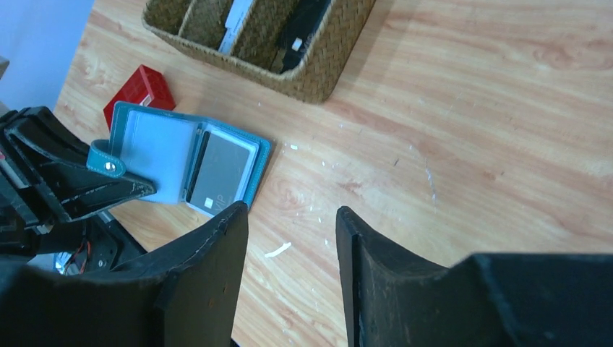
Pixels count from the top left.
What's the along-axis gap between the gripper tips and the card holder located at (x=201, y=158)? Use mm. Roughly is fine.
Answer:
140
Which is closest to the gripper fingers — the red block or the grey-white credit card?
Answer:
grey-white credit card
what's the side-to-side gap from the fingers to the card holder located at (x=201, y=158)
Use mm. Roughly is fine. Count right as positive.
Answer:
-103
